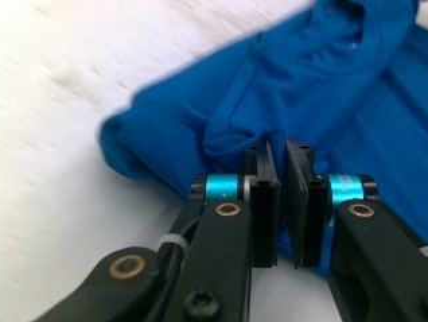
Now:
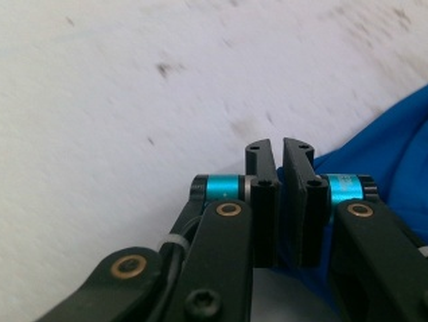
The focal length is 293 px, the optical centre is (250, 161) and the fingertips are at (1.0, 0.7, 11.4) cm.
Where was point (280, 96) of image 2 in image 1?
[104, 53]
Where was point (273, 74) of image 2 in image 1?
[95, 35]
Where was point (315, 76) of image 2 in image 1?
[138, 33]
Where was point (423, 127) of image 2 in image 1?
[243, 64]
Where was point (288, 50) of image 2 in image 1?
[109, 14]
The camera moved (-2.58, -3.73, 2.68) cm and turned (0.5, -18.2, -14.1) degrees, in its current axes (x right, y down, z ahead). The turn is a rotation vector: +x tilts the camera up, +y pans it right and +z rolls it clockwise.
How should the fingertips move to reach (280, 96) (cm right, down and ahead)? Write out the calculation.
Match in image 1: (104, 53)
Lens distortion: small
Without the rotation = (104, 53) rotated by (-0.5, 18.2, 14.1) degrees = (233, 46)
Disparity in y = 46 - 96 = -50 px
Pixels from centre = 46 - 161 = -115 px
Depth = (focal length · move down - pixels from centre · move ahead) / disparity = (293 · (-3.73) - (-115) · 2.68) / (-50) = (-1092.89 - (-308.2)) / (-50) = -784.69 / (-50) = 15.7 cm
Right of the camera = (x - centre x) · depth / focal length = (280 - 250) · 15.7 / 293 = 1.6 cm
Down from the camera = (y - centre y) · depth / focal length = (96 - 161) · 15.7 / 293 = -3.5 cm
Offset = (right, down, depth) - fingertips = (1.6, -3.5, 15.7) - (1.0, 0.7, 11.4) = (0.6, -4.2, 4.3) cm
If I closed now, would that point be between the fingertips? no
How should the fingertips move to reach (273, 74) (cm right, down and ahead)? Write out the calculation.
Match in image 1: (95, 35)
Lens distortion: small
Without the rotation = (95, 35) rotated by (-0.5, 18.2, 14.1) degrees = (230, 29)
Disparity in y = 29 - 74 = -45 px
Pixels from centre = 29 - 161 = -132 px
Depth = (focal length · move down - pixels from centre · move ahead) / disparity = (293 · (-3.73) - (-132) · 2.68) / (-45) = (-1092.89 - (-353.76)) / (-45) = -739.13 / (-45) = 16.4 cm
Right of the camera = (x - centre x) · depth / focal length = (273 - 250) · 16.4 / 293 = 1.3 cm
Down from the camera = (y - centre y) · depth / focal length = (74 - 161) · 16.4 / 293 = -4.9 cm
Offset = (right, down, depth) - fingertips = (1.3, -4.9, 16.4) - (1.0, 0.7, 11.4) = (0.3, -5.6, 5.0) cm
If I closed now, would that point be between the fingertips? no
